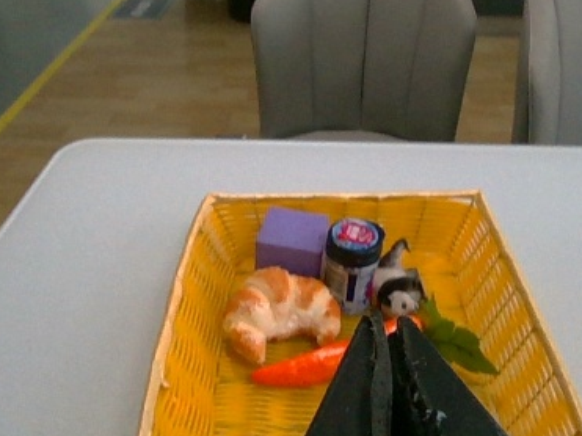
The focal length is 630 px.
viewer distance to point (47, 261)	25.7 inches
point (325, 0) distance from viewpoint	48.1 inches
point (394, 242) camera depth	24.4 inches
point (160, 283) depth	24.2 inches
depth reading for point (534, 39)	41.2 inches
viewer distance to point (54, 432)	18.8 inches
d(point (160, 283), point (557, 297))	15.0 inches
